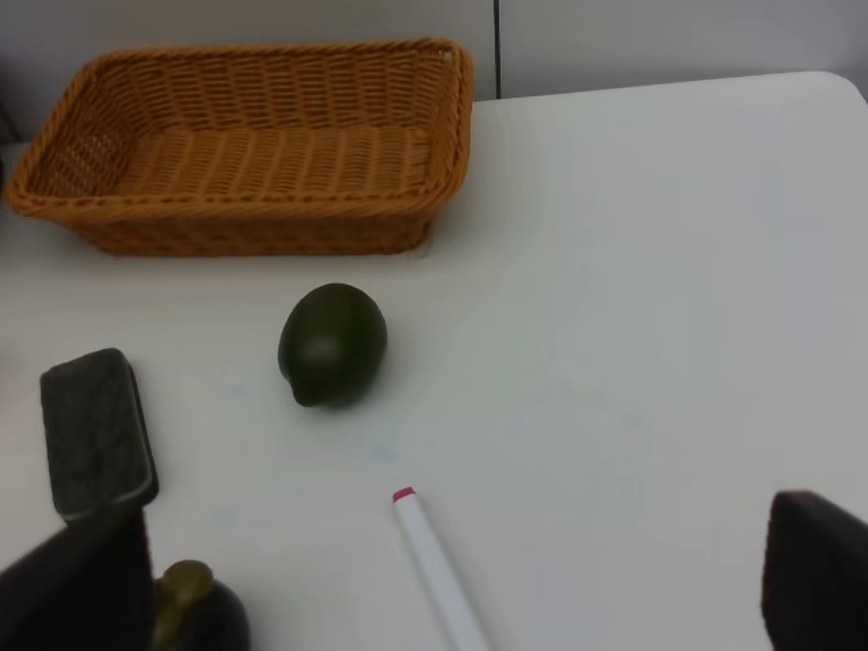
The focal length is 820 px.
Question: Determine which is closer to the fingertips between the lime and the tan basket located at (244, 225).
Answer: the lime

